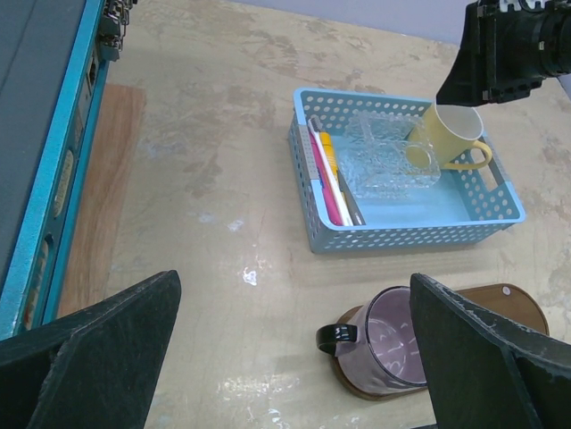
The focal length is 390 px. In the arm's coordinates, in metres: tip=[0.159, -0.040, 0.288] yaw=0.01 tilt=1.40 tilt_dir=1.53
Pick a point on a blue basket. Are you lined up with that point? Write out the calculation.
Blue basket: at (429, 225)
Where the gripper would land if it went straight down: (225, 385)
Gap right in the image ≈ 0.211 m
Gap up in the image ≈ 0.175 m
Image right, in the arm's axes = (cos(yaw), sin(yaw)) = (cos(0.01), sin(0.01)) = (1.000, 0.010)
Image up, in the arm's axes = (-sin(yaw), cos(yaw)) = (-0.010, 1.000)
Move = gap right · image right + gap up · image up = 0.211 · (1.000, 0.010) + 0.175 · (-0.010, 1.000) = (0.209, 0.177) m
Target = tip + move = (0.159, -0.040) + (0.209, 0.177) = (0.368, 0.137) m
Distance to move = √(0.209² + 0.177²) = 0.274 m
Lined up (within 0.02 m)? 0.274 ≥ 0.02, so no
